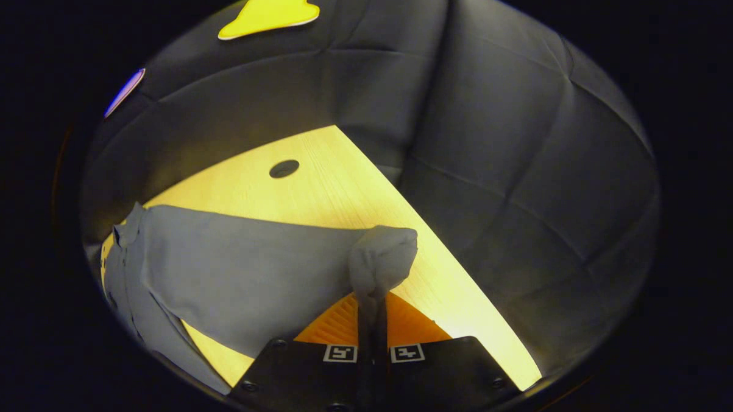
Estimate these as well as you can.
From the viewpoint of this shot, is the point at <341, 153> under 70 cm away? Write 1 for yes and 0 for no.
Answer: 1
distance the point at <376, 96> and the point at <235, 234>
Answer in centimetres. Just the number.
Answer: 40.9
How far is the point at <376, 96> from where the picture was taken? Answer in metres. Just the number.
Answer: 0.376
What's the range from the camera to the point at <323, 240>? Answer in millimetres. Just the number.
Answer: 208
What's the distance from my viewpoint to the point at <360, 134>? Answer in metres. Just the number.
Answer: 0.457
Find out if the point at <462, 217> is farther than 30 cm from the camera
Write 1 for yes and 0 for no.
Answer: 1
